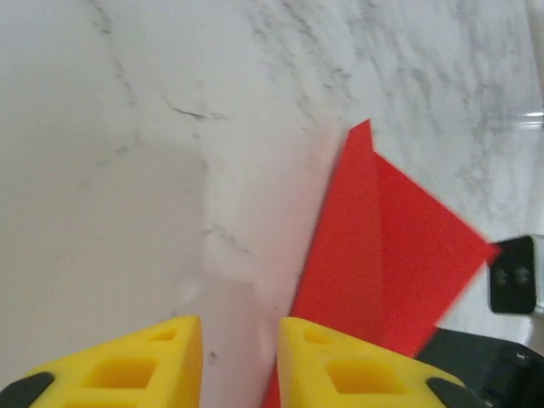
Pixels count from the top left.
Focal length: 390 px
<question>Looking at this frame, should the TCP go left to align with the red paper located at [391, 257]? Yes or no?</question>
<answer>No.</answer>
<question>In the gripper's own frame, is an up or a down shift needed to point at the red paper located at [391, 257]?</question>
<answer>Down.</answer>
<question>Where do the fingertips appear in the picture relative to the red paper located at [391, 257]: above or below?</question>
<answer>Below.</answer>
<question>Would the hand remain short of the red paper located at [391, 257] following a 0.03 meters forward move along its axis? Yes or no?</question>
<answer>Yes.</answer>
